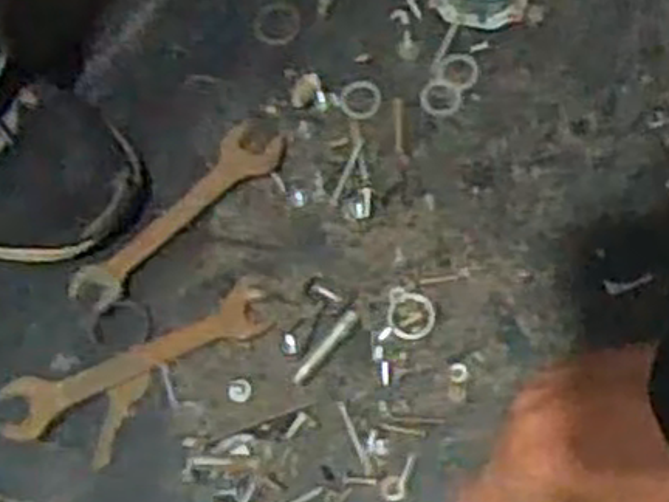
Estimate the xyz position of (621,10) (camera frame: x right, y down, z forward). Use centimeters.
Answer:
(15.1, -12.6, 59.2)

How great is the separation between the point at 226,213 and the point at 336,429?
12.7 centimetres

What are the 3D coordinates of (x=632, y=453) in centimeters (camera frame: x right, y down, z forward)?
(10.9, 7.4, 40.2)

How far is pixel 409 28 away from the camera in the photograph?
0.605m

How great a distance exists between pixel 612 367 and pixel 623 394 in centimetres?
1.5

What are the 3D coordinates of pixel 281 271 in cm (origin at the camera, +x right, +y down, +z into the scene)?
(-2.6, 1.1, 55.4)

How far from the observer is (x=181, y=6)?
638 mm

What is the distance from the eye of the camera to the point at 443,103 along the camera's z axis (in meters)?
0.586

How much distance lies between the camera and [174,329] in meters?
0.549

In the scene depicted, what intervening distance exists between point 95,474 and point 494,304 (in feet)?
0.671

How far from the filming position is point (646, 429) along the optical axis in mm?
406

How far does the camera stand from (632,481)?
1.312 feet

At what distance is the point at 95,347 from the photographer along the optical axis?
548 mm

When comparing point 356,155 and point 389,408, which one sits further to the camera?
point 356,155

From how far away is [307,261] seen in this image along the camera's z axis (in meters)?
0.556

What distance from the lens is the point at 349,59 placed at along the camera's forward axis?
1.977 ft

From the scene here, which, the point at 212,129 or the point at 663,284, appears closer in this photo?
the point at 663,284

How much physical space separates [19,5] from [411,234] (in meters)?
0.302

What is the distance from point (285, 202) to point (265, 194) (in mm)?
11

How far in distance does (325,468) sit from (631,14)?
0.286 meters

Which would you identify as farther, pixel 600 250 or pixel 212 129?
pixel 212 129
